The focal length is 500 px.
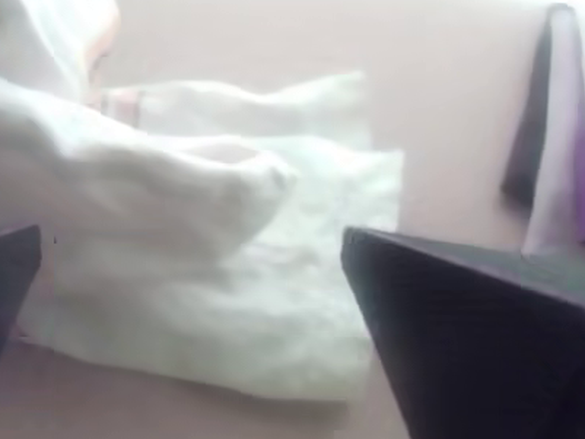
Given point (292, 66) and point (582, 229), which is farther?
point (292, 66)

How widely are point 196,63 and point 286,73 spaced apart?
7.2cm

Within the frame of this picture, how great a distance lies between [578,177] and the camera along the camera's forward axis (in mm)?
255

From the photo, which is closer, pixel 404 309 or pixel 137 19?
pixel 404 309

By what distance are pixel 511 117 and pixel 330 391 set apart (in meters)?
0.218

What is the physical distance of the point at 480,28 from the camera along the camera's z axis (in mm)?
360

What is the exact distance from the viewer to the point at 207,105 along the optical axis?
314 mm

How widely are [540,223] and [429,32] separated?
17.6cm

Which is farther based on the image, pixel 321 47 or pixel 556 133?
pixel 321 47

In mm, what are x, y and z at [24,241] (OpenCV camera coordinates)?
(-55, 7, 94)

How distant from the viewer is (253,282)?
25.4 centimetres

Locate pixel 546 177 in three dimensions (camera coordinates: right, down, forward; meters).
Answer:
(0.154, -0.017, 0.275)

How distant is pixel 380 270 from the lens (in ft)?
0.318

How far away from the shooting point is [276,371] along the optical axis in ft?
0.811

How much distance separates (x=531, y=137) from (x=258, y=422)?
23.7cm

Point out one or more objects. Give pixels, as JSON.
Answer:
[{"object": "loose white folds", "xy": [79, 143]}]

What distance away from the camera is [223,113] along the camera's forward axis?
1.026 ft

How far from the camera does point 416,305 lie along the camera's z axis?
8.6 cm
